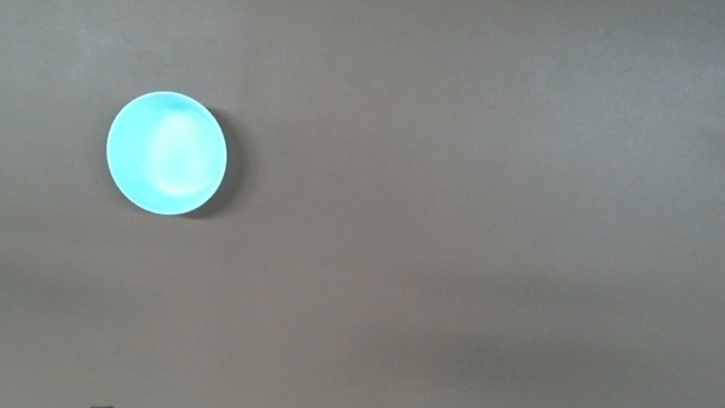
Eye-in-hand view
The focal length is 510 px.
the blue bowl at (x=168, y=151) - width = 119 mm
